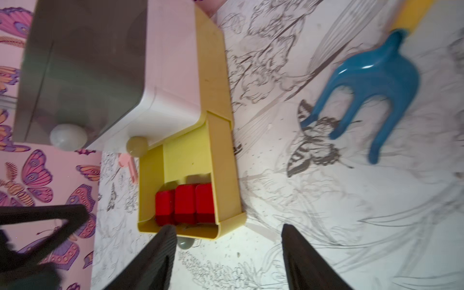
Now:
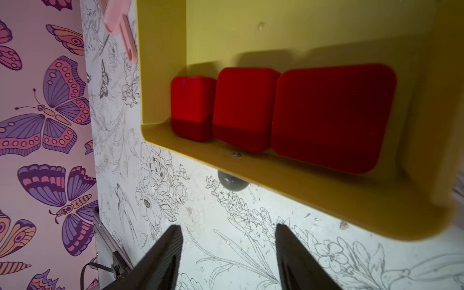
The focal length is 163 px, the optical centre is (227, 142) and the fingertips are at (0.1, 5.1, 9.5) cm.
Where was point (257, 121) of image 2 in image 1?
[190, 208]
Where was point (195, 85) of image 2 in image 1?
[166, 195]
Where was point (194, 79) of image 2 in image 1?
[166, 192]
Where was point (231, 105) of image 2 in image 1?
[181, 202]
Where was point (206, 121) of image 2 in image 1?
[172, 213]
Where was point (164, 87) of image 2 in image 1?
[152, 197]
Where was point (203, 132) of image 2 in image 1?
[170, 220]
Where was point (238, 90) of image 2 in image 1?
[182, 195]
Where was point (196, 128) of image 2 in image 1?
[167, 218]
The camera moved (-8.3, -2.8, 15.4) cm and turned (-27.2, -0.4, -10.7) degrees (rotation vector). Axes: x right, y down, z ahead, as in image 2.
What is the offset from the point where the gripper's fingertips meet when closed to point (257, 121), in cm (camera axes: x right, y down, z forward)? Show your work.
Same point in image 1: (190, 208)
Lens distortion: small
Corrected for the turn = (190, 208) rotated by (27.2, 0.4, 10.7) degrees = (190, 120)
Parallax in x = 190 - 257 = -67 px
Pixels from centre = 190 - 227 = -37 px
Depth = (focal length * move right - pixels from centre * move ahead) / parallax = (163 * (-8.3) - (-37) * 15.4) / (-67) = (-1352.9 - (-569.8)) / (-67) = -783.1 / (-67) = 11.7 cm
Right of the camera ≈ 2.1 cm
Down from the camera ≈ -1.3 cm
From the fingertips = (right, down, depth) - fingertips = (2.1, -1.3, 11.7) - (0.1, 5.1, 9.5) = (2.0, -6.4, 2.2) cm
Would closing now pinch that exact spot? no
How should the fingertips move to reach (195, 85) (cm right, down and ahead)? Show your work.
Same point in image 1: (166, 195)
Lens distortion: small
Corrected for the turn = (166, 195) rotated by (27.2, 0.4, 10.7) degrees = (167, 104)
Parallax in x = 167 - 195 = -28 px
Pixels from centre = 167 - 227 = -60 px
Depth = (focal length * move right - pixels from centre * move ahead) / parallax = (163 * (-8.3) - (-60) * 15.4) / (-28) = (-1352.9 - (-924)) / (-28) = -428.9 / (-28) = 15.3 cm
Right of the camera ≈ -3.0 cm
Down from the camera ≈ -4.9 cm
From the fingertips = (right, down, depth) - fingertips = (-3.0, -4.9, 15.3) - (0.1, 5.1, 9.5) = (-3.1, -10.0, 5.8) cm
Would closing now pinch that exact spot? no
